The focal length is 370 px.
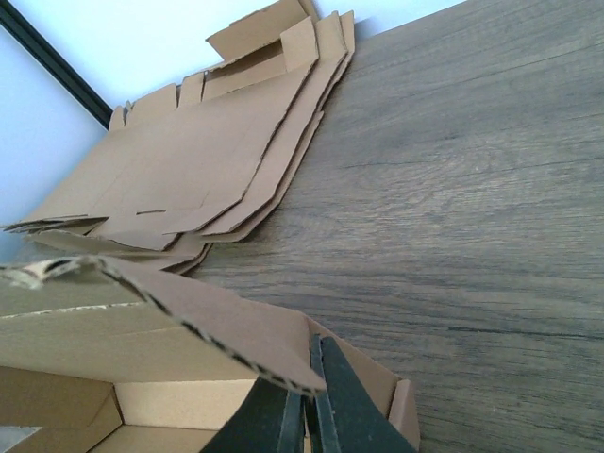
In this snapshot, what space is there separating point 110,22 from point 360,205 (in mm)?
611

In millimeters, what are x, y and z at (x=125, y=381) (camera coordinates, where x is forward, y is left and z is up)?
(231, 110, -98)

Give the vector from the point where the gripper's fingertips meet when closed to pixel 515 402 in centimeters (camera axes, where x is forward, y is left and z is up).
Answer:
(6.0, -9.0, -4.1)

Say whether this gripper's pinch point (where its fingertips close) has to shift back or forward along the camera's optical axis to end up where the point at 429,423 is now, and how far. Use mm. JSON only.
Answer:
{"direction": "forward", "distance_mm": 70}

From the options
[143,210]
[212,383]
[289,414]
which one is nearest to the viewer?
[289,414]

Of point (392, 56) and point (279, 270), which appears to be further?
point (392, 56)

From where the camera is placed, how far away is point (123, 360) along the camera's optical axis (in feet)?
0.52

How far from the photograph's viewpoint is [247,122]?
0.47m

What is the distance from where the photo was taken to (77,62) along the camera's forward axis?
2.403 feet

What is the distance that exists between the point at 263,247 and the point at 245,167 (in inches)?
4.78

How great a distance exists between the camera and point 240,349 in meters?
0.06

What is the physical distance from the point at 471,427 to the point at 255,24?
55.1 cm

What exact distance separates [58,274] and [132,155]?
24.33 inches

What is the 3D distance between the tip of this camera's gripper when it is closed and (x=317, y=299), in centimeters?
14.9

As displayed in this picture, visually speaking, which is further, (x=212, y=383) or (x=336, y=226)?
(x=336, y=226)

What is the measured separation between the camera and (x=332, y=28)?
48.0 cm

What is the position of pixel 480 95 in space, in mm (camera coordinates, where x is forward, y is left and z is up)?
(296, -147, 106)

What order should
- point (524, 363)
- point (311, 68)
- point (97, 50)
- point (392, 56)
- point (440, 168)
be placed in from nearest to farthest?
1. point (524, 363)
2. point (440, 168)
3. point (392, 56)
4. point (311, 68)
5. point (97, 50)

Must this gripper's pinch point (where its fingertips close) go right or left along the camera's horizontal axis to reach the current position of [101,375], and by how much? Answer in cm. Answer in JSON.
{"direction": "left", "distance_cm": 11.5}

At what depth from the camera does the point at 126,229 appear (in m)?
0.43

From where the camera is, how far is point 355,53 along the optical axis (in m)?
0.47

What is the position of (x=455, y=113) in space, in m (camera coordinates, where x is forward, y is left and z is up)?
(0.297, -0.126, 0.092)

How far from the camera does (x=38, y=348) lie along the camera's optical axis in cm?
14.3

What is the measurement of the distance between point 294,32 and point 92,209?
38.3 cm

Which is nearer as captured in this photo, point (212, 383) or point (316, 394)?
point (316, 394)

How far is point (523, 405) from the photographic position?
0.503ft

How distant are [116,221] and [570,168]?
0.47 metres
